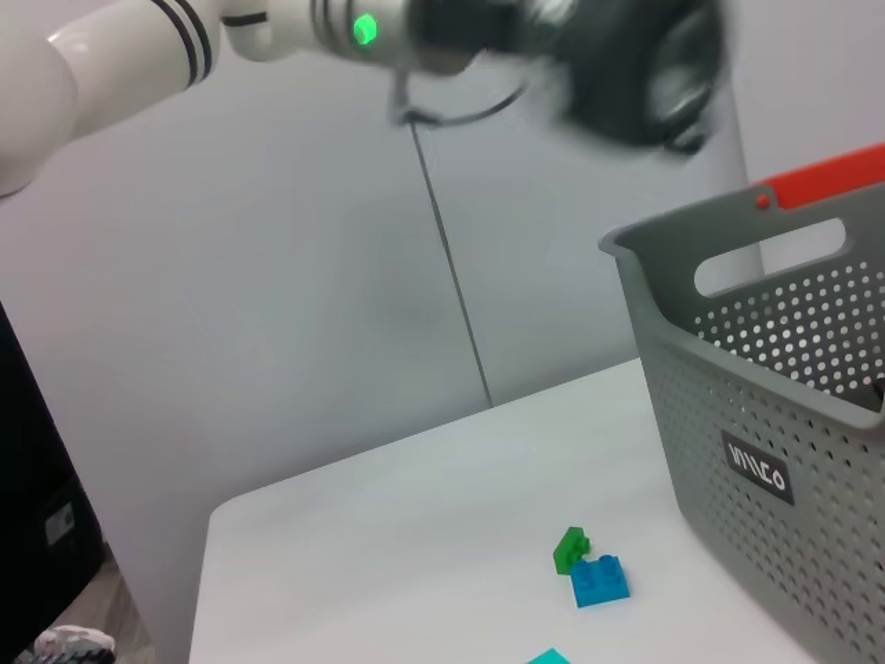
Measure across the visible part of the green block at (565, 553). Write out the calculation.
Physical span ≈ 2.9 cm
Edges: (555, 565), (584, 534)
Apparent span = √((584 - 555)² + (565 - 534)²) = 42 px
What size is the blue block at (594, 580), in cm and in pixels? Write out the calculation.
Physical span ≈ 3.0 cm
Edges: (572, 586), (622, 575)
Apparent span = √((622 - 572)² + (586 - 575)²) = 51 px
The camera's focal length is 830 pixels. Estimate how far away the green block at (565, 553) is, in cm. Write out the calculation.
Distance = focal length × physical span / apparent span = 830 × 2.9 / 42 = 57.3 cm
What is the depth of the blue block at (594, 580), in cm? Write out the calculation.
Distance = focal length × physical span / apparent span = 830 × 3.0 / 51 = 48.8 cm
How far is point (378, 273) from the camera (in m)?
0.807
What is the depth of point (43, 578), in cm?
90.3
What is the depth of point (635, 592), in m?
0.496
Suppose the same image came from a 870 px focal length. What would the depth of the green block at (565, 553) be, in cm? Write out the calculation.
Distance = focal length × physical span / apparent span = 870 × 2.9 / 42 = 60.1 cm
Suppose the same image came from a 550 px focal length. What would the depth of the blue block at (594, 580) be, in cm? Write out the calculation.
Distance = focal length × physical span / apparent span = 550 × 3.0 / 51 = 32.4 cm
